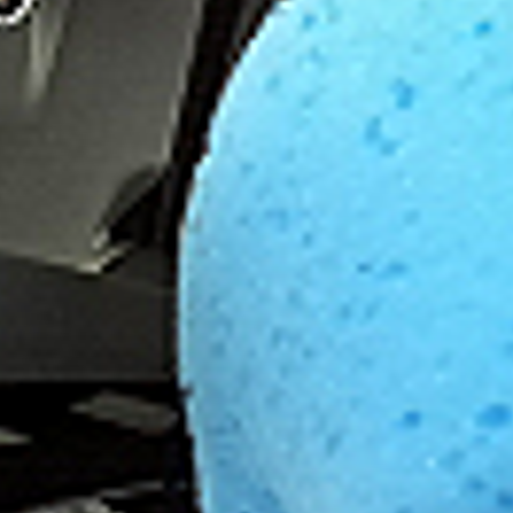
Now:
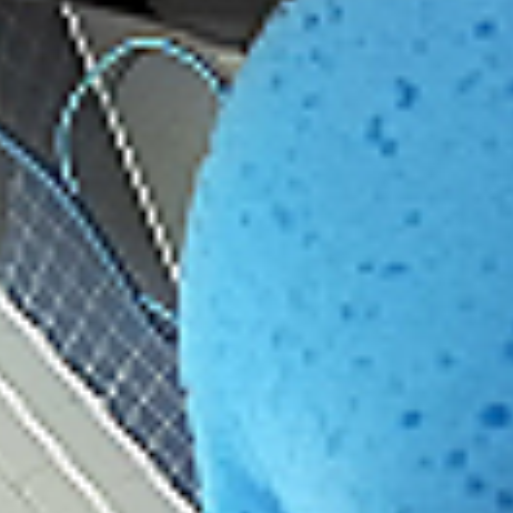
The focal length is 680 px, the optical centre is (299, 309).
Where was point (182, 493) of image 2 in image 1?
out of view
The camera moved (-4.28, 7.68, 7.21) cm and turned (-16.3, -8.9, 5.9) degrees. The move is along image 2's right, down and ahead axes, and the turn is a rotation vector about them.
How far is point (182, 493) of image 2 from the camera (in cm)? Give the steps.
In image 1: out of view, so can't triangulate
Estimated depth ≈ 102.9 cm
